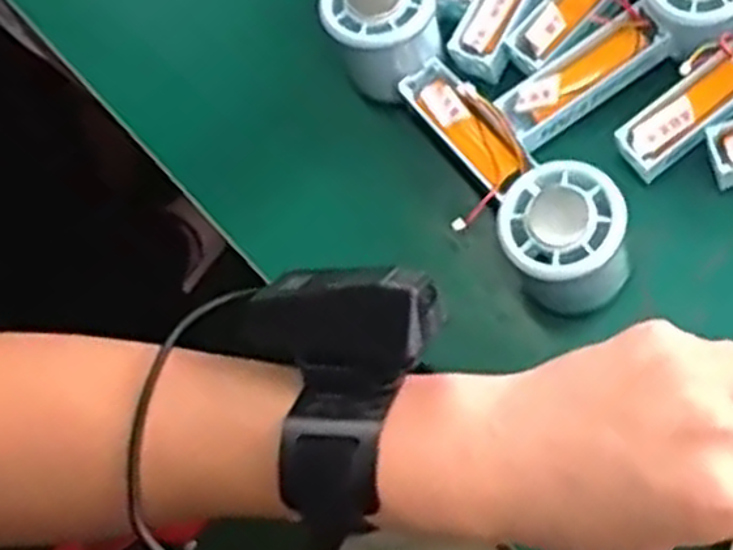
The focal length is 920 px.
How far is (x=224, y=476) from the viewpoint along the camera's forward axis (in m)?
0.354

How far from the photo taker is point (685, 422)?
297 mm

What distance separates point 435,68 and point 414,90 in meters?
0.016

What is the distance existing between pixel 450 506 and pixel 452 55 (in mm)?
252

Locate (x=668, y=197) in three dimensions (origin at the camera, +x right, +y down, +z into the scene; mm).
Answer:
(154, -39, 448)

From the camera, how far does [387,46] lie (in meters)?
0.461

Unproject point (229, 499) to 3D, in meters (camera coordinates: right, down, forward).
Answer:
(-0.045, 0.079, 0.356)

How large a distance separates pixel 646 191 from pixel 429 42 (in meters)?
0.138

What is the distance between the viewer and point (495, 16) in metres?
0.471

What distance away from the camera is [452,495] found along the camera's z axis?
325mm

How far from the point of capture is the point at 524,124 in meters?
0.453

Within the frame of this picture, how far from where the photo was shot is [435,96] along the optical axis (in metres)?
0.471

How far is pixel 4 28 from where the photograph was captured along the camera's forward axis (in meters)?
0.647

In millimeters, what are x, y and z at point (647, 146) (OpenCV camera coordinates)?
(138, -63, 431)

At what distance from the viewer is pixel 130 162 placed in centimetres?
87.1
